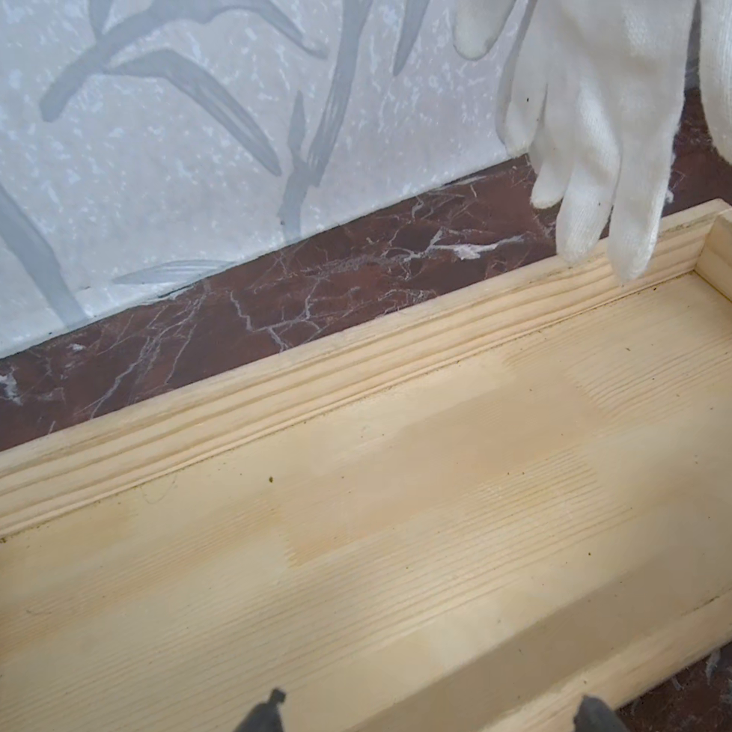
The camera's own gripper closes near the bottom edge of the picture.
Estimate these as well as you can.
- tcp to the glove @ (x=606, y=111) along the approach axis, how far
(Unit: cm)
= 15.3
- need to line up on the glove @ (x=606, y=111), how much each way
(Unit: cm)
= 6.6 to the right, then 10.6 up
